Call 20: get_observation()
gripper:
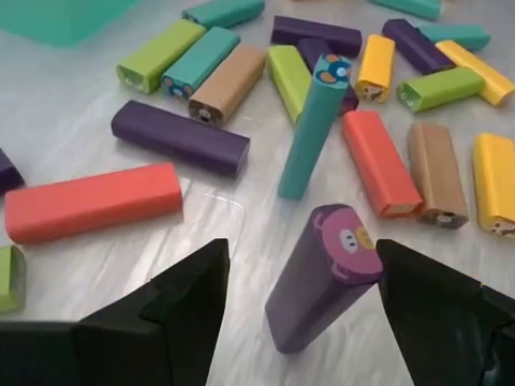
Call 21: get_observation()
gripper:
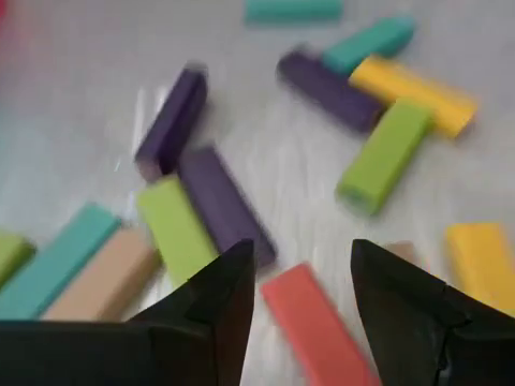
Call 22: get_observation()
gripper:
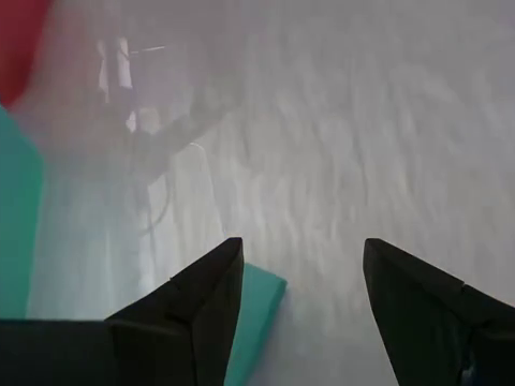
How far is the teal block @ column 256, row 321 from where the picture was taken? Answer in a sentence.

The teal block @ column 256, row 321 sits about 160 mm away.

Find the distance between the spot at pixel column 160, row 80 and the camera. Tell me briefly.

219 mm or so.

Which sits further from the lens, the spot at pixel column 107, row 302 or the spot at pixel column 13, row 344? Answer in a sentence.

The spot at pixel column 107, row 302 lies farther out.

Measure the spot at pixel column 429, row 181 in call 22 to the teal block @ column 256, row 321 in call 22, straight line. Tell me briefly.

Close to 122 mm.

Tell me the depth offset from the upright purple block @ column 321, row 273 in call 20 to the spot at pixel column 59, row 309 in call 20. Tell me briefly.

48 mm.

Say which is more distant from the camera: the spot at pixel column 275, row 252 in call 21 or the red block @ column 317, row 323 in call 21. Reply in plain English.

The spot at pixel column 275, row 252 in call 21, I'd say.

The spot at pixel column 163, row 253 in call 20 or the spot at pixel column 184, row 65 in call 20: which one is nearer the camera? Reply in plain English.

The spot at pixel column 163, row 253 in call 20, by the look of it.

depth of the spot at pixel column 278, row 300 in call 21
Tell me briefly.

150 mm from the camera.

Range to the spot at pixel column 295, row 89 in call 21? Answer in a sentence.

It's 234 mm away.

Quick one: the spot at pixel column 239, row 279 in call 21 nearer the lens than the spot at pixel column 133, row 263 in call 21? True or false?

true

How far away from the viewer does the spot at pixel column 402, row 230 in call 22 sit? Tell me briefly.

Approximately 182 mm.

